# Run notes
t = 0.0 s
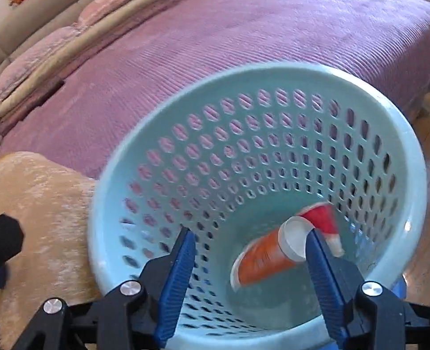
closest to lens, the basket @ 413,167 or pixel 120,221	the basket @ 413,167
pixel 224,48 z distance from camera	720 mm
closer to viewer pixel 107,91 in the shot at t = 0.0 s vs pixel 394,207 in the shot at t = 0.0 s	pixel 394,207 in the shot at t = 0.0 s
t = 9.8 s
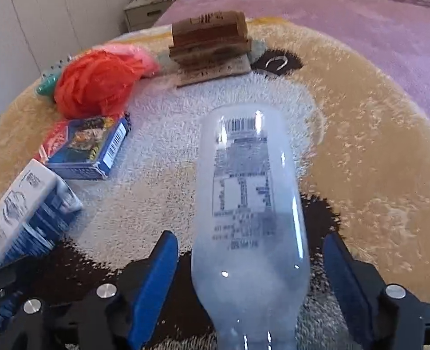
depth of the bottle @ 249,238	112 mm
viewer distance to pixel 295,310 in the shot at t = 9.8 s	96 mm
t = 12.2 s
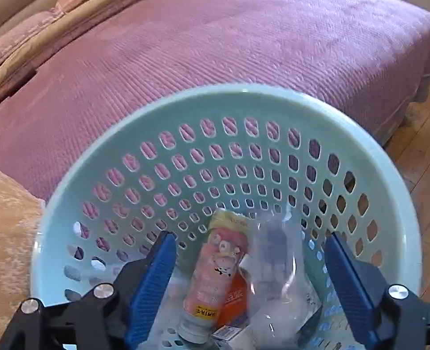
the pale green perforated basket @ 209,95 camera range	223 mm
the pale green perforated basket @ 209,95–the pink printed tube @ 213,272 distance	190 mm
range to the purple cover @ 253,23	672 mm
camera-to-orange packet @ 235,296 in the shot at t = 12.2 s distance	287 mm
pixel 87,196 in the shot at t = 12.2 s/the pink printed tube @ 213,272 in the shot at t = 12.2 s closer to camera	pixel 87,196 in the shot at t = 12.2 s
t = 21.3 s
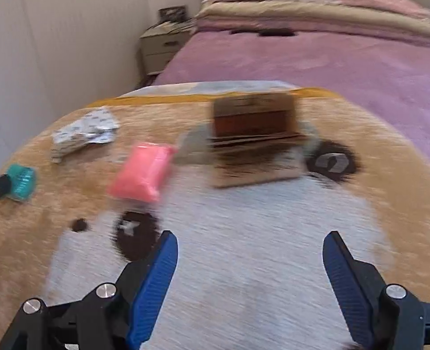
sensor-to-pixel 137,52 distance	1940 mm
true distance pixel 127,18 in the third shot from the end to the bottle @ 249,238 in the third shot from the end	2219 mm
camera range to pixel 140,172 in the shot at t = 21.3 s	231 mm
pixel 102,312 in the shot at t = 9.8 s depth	66 mm
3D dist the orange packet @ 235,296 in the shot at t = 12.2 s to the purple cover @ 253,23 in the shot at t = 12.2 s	680 mm
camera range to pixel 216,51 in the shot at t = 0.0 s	725 mm
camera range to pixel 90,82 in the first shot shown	1021 mm
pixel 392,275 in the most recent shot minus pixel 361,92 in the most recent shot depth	-561 mm
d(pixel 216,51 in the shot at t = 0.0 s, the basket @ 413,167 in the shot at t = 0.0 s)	693 mm
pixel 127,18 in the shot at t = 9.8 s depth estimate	1809 mm
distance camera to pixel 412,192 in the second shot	150 mm
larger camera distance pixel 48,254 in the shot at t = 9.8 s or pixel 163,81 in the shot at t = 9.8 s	pixel 163,81 in the shot at t = 9.8 s
